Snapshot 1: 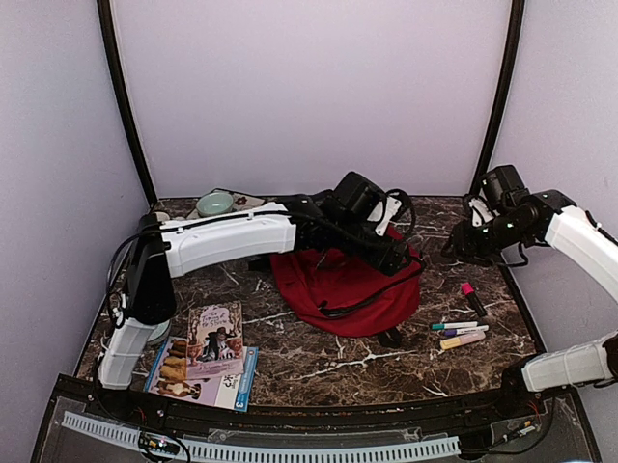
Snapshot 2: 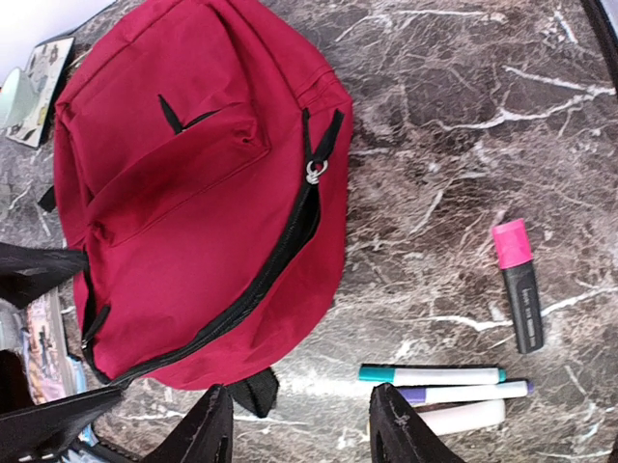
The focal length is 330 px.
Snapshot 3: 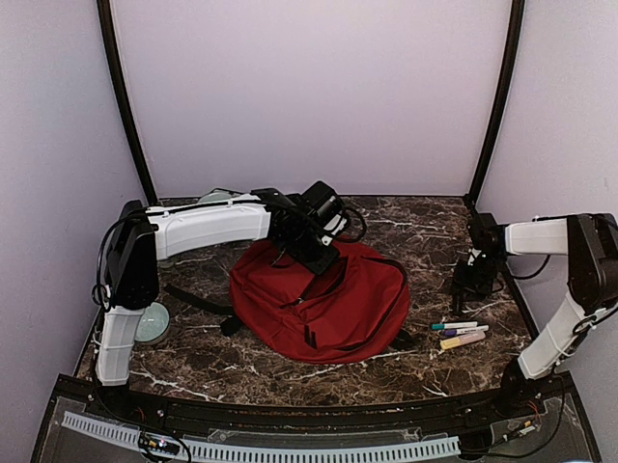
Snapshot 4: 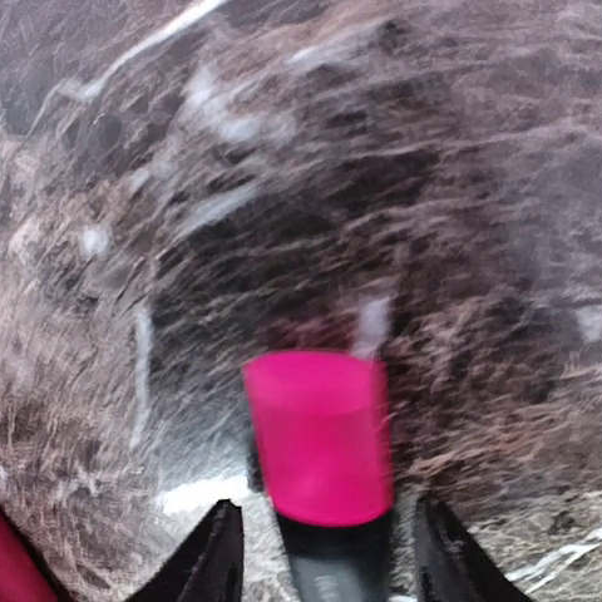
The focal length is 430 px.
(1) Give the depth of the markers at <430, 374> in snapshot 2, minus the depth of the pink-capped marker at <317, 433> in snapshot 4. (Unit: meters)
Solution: 0.157 m.
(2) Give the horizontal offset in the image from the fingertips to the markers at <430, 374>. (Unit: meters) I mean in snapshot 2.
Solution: Right: 0.104 m.
